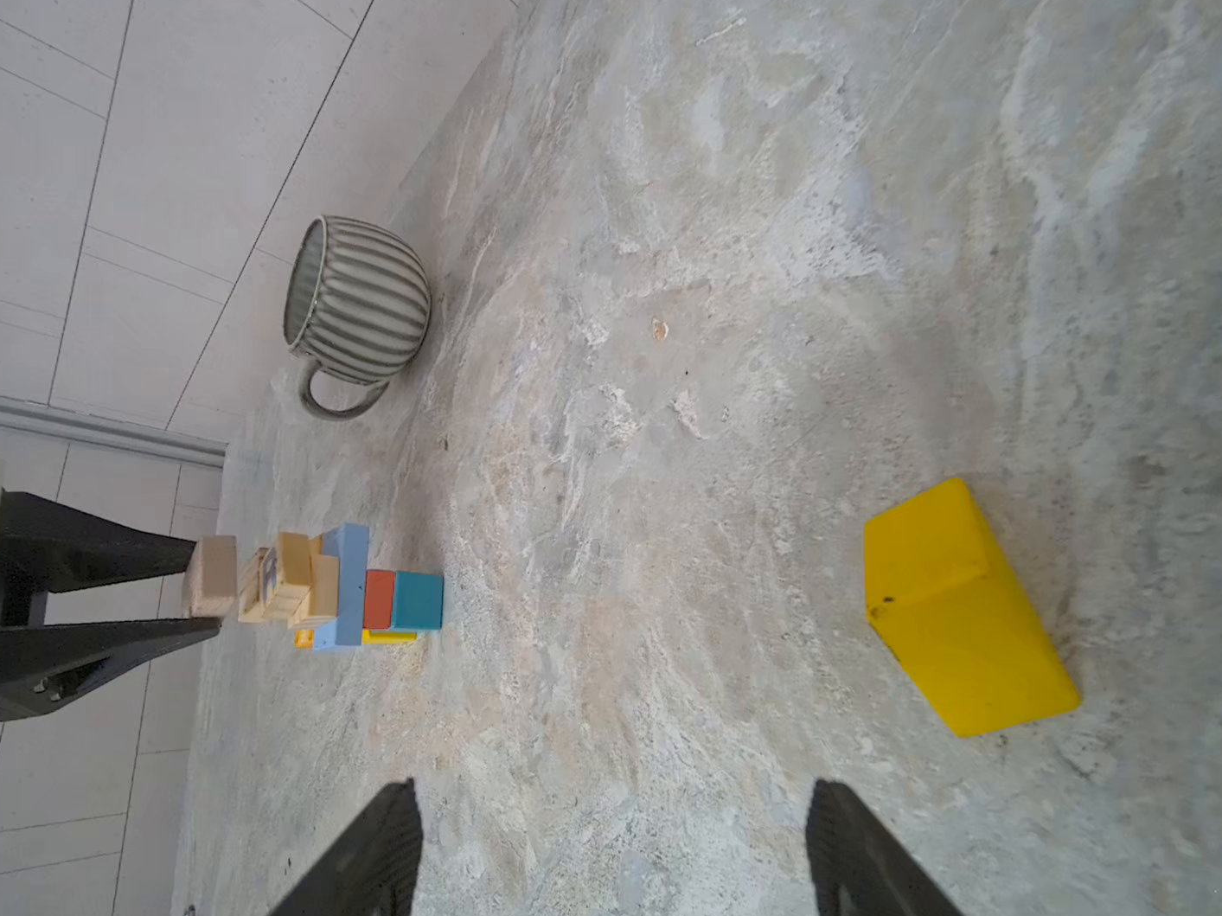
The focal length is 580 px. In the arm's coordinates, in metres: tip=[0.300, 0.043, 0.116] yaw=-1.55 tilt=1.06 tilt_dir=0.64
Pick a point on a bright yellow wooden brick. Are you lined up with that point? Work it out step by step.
Bright yellow wooden brick: pixel (965, 610)
Where the gripper would land if lowered vertically: (868, 764)
Gap right in the picture ≈ 0.038 m
Gap up in the picture ≈ 0.034 m
Picture right, in the arm's axes = (cos(yaw), sin(yaw)) = (cos(-1.55), sin(-1.55)) = (0.021, -1.000)
Picture up, in the arm's axes = (-sin(yaw), cos(yaw)) = (1.000, 0.021)
Move = gap right · picture right + gap up · picture up = 0.038 · (0.021, -1.000) + 0.034 · (1.000, 0.021) = (0.035, -0.037) m
Target = tip + move = (0.300, 0.043) + (0.035, -0.037) = (0.335, 0.006) m
Distance to move = √(0.035² + (-0.037)²) = 0.051 m
Lined up (within 0.02 m)? 0.051 ≥ 0.02, so no
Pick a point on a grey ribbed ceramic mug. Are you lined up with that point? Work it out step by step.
Grey ribbed ceramic mug: pixel (355, 311)
Where the gripper would land if lowered vertically: (868, 764)
Gap right in the picture ≈ -0.264 m
Gap up in the picture ≈ 0.235 m
Picture right, in the arm's axes = (cos(yaw), sin(yaw)) = (cos(-1.55), sin(-1.55)) = (0.021, -1.000)
Picture up, in the arm's axes = (-sin(yaw), cos(yaw)) = (1.000, 0.021)
Move = gap right · picture right + gap up · picture up = -0.264 · (0.021, -1.000) + 0.235 · (1.000, 0.021) = (0.229, 0.269) m
Target = tip + move = (0.300, 0.043) + (0.229, 0.269) = (0.529, 0.312) m
Distance to move = √(0.229² + 0.269²) = 0.353 m
Lined up (within 0.02 m)? 0.353 ≥ 0.02, so no
